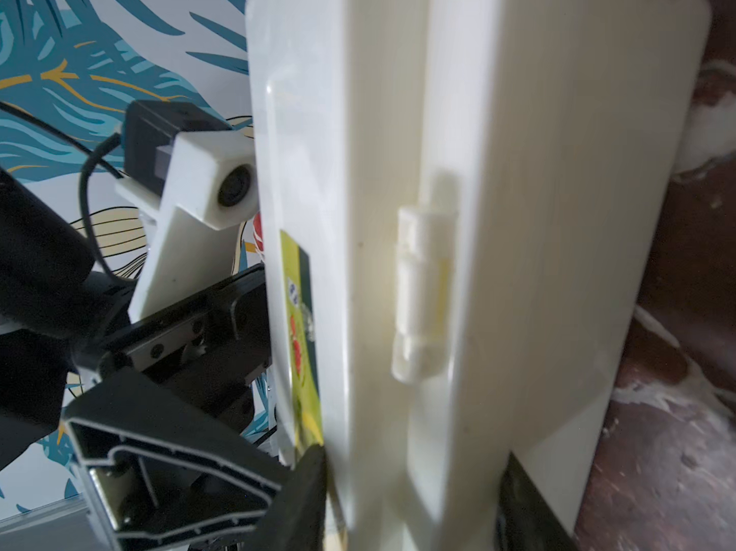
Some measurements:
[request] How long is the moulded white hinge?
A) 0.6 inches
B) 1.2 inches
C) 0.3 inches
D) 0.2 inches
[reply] B
